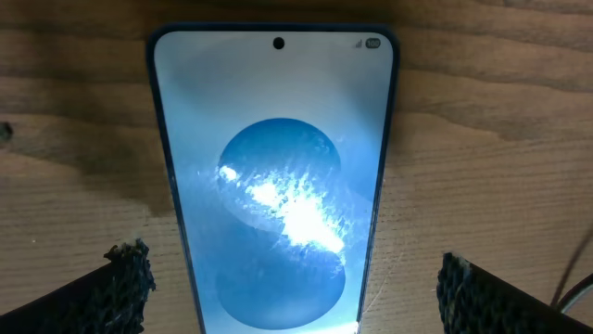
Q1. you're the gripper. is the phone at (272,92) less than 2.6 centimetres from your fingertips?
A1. no

